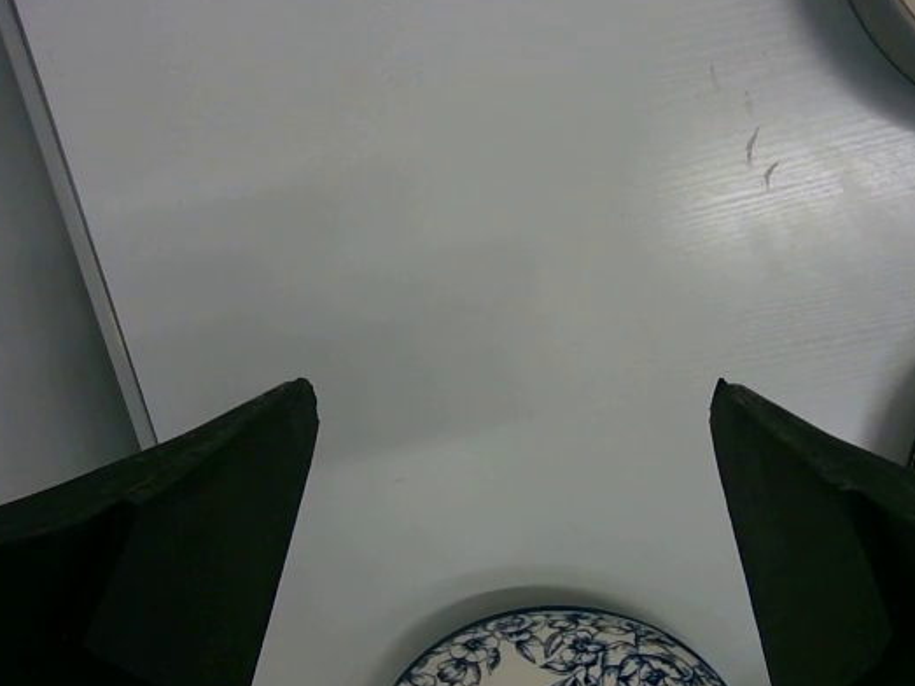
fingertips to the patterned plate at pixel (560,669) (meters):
0.298
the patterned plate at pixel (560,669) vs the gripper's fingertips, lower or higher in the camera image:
lower
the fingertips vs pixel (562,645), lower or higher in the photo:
higher
